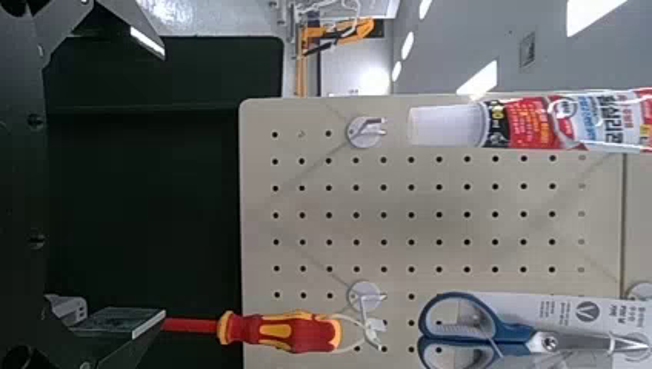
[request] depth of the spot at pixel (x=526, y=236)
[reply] 0.34 m
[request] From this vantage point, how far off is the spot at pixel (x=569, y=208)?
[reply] 0.34 m
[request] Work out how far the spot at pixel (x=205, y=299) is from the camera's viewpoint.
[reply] 0.39 m
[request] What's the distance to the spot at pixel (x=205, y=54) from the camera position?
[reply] 0.43 m
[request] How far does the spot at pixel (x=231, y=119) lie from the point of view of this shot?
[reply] 0.39 m
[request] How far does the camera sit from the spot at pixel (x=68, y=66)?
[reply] 0.43 m
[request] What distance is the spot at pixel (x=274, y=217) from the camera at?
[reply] 0.37 m
